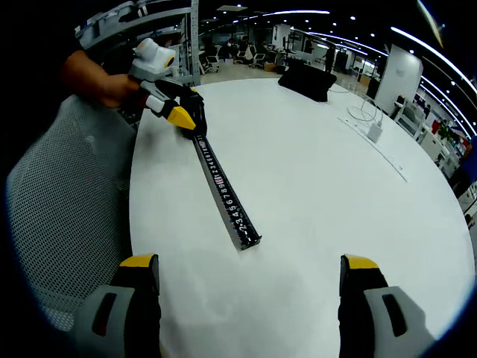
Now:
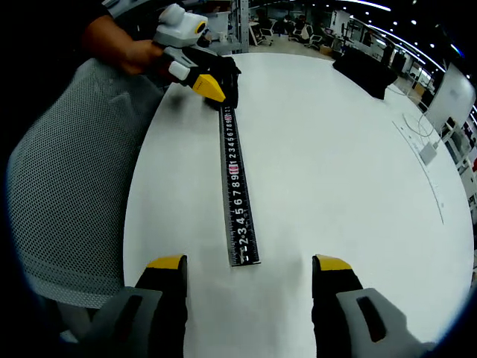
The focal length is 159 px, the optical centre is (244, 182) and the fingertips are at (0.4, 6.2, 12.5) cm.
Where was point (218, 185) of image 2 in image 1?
[211, 203]
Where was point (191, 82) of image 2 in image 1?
[166, 114]
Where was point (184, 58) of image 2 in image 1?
[158, 92]
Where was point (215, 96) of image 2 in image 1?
[187, 125]
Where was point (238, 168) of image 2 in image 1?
[222, 179]
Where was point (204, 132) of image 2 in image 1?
[185, 159]
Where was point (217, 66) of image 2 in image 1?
[185, 97]
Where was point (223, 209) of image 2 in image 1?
[222, 221]
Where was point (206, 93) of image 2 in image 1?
[179, 123]
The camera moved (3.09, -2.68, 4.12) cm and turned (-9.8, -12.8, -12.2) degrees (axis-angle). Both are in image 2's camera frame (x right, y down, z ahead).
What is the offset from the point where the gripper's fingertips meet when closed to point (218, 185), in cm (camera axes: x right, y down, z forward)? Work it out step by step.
Same point in image 1: (211, 203)
Lens distortion: small
Corrected for the turn = (211, 203) rotated by (9.8, 12.8, 12.2) degrees = (246, 172)
Disparity in x = 246 - 218 = 28 px
Pixels from centre = 246 - 244 = 2 px
Depth = (focal length · move right - pixels from centre · move ahead) / disparity = (159 · 3.09 - 2 · 4.12) / 28 = (491.31 - 8.24) / 28 = 483.07 / 28 = 17.3 cm
Right of the camera = (x - centre x) · depth / focal length = (218 - 244) · 17.3 / 159 = -2.8 cm
Down from the camera = (y - centre y) · depth / focal length = (185 - 182) · 17.3 / 159 = 0.3 cm
Offset = (right, down, depth) - fingertips = (-2.8, 0.3, 17.3) - (0.4, 6.2, 12.5) = (-3.2, -5.9, 4.8) cm
Is that point where the fingertips would close? no
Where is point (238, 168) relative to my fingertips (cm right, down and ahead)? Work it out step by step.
Same point in image 1: (222, 179)
Lens distortion: small
Corrected for the turn = (222, 179) rotated by (9.8, 12.8, 12.2) degrees = (262, 151)
Disparity in x = 262 - 238 = 24 px
Pixels from centre = 262 - 244 = 18 px
Depth = (focal length · move right - pixels from centre · move ahead) / disparity = (159 · 3.09 - 18 · 4.12) / 24 = (491.31 - 74.16) / 24 = 417.15 / 24 = 17.4 cm
Right of the camera = (x - centre x) · depth / focal length = (238 - 244) · 17.4 / 159 = -0.7 cm
Down from the camera = (y - centre y) · depth / focal length = (168 - 182) · 17.4 / 159 = -1.5 cm
Offset = (right, down, depth) - fingertips = (-0.7, -1.5, 17.4) - (0.4, 6.2, 12.5) = (-1.1, -7.7, 4.9) cm
Is that point where the fingertips would close? no
